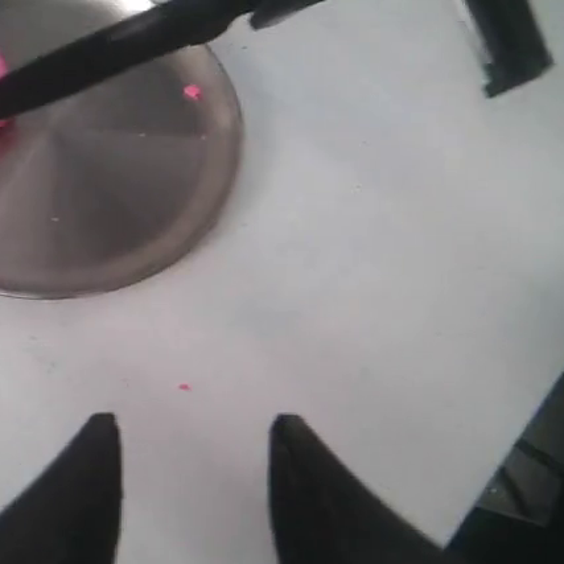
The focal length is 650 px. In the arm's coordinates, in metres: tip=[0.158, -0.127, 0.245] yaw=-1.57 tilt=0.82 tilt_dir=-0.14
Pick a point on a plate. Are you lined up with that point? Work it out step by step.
Plate: pixel (99, 200)
Going straight down, the gripper lands at: (121, 551)
Error right in the image ≈ -0.025 m
Error up in the image ≈ 0.209 m
Image right, in the arm's axes = (cos(yaw), sin(yaw)) = (cos(-1.57), sin(-1.57)) = (0.001, -1.000)
Image up, in the arm's axes = (-sin(yaw), cos(yaw)) = (1.000, 0.001)
Move = error right · image right + error up · image up = -0.025 · (0.001, -1.000) + 0.209 · (1.000, 0.001) = (0.209, 0.025) m
Goal = tip + move = (0.158, -0.127) + (0.209, 0.025) = (0.367, -0.102) m
Distance to move = √(0.209² + 0.025²) = 0.210 m
Lined up (within 0.02 m)? 0.210 ≥ 0.02, so no
